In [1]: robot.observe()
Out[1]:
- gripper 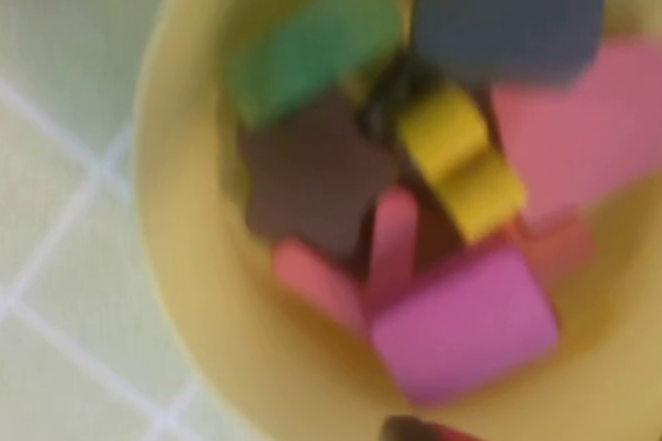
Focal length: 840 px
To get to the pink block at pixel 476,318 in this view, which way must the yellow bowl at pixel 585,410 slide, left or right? left
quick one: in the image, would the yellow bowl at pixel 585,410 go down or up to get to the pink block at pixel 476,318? up
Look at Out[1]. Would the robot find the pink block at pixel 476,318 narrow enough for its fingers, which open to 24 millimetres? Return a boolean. false
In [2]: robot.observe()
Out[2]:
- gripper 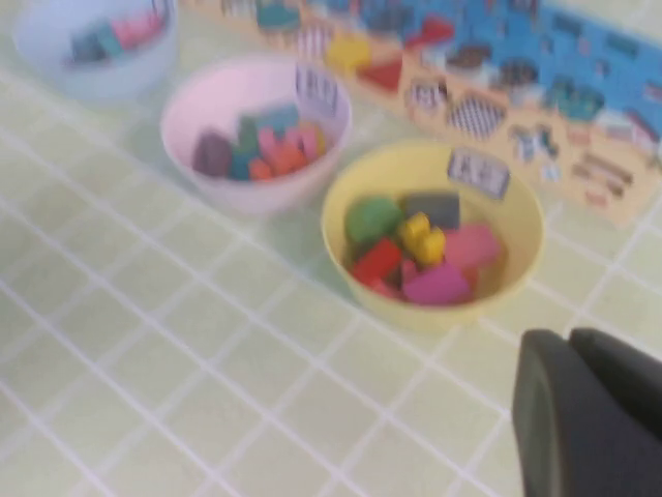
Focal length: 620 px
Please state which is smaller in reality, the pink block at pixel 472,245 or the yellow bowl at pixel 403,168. pink block
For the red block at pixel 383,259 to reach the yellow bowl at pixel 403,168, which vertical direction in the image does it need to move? up
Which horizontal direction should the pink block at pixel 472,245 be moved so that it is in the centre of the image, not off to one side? left
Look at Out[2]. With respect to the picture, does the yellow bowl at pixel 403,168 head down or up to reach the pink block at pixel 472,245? down
